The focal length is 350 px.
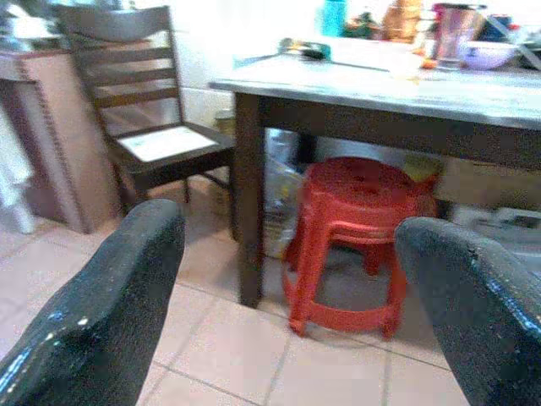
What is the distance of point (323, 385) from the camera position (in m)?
0.90

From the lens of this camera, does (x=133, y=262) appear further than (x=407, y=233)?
No

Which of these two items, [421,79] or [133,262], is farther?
[421,79]

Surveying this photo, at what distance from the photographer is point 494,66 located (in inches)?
36.72

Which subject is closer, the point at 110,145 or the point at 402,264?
the point at 402,264

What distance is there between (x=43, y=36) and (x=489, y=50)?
130.6 centimetres

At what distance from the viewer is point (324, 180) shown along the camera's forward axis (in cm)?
88.1

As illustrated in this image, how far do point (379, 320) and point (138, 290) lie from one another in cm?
97.1

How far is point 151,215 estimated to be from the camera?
8.6cm

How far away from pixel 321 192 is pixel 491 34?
73.0cm

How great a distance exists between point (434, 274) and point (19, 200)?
61.66 inches

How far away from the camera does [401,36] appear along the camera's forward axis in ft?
3.47

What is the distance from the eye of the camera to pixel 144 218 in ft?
0.28

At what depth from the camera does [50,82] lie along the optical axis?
1.10 meters

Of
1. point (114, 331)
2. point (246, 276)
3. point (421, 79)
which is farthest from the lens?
point (246, 276)

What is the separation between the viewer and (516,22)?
3.296 ft

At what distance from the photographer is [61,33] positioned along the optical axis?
1103 millimetres

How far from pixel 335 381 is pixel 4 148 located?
1299mm

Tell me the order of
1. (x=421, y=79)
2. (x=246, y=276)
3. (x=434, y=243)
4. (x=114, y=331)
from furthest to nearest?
1. (x=246, y=276)
2. (x=421, y=79)
3. (x=434, y=243)
4. (x=114, y=331)

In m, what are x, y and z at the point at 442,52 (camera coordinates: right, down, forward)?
(0.436, -0.389, 0.898)

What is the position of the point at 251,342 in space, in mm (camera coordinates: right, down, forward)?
(-68, 411, 999)

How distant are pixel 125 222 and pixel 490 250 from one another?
0.08 metres

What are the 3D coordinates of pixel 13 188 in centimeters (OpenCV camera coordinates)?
(-95.4, -4.7, 124.9)
